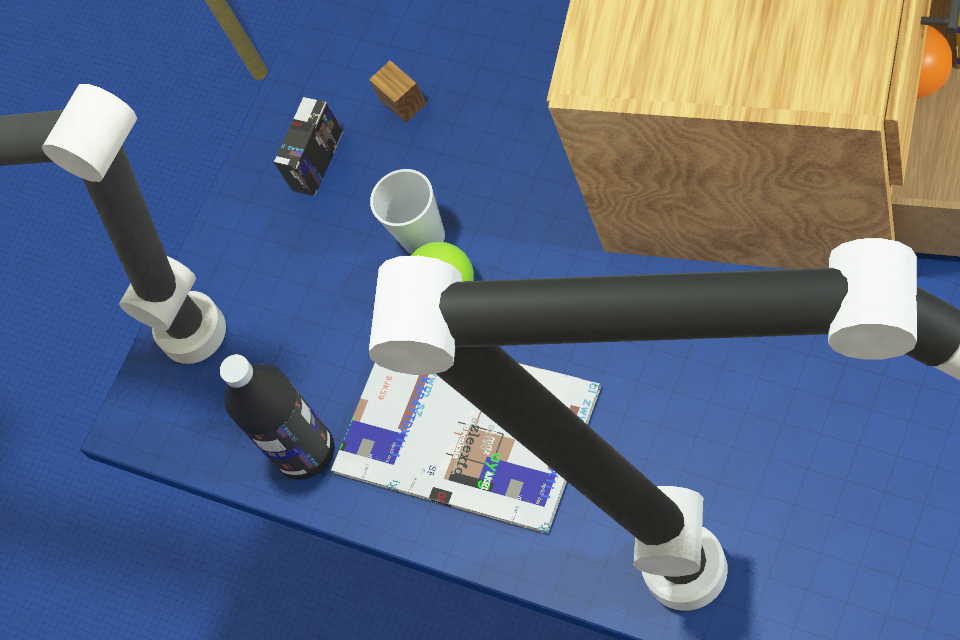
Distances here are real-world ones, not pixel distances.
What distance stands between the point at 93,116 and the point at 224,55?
61.72 inches

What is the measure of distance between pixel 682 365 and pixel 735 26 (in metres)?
0.383

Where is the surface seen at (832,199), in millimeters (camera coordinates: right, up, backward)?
(346, 118, -1894)

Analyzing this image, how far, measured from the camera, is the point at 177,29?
3278 millimetres

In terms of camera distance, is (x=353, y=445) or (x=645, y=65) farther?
(x=353, y=445)

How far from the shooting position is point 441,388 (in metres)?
2.081

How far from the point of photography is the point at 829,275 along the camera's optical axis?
4.599ft

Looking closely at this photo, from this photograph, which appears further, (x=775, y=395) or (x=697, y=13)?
(x=775, y=395)

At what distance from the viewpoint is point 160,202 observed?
313.3cm

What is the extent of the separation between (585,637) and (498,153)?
0.779 m

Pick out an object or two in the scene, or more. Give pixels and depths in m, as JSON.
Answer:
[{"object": "block", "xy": [397, 91], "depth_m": 2.217}, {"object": "box", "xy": [308, 146], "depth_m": 2.193}]

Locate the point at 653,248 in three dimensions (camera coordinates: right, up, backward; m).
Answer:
(0.187, 0.077, -2.083)

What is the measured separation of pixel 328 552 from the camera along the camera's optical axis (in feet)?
9.177

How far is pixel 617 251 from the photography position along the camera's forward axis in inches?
83.03

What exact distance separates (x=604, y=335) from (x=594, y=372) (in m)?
0.646

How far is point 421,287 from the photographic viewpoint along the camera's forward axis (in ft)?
4.633

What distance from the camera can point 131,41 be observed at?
329.1 cm

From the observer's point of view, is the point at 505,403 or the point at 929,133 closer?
the point at 505,403
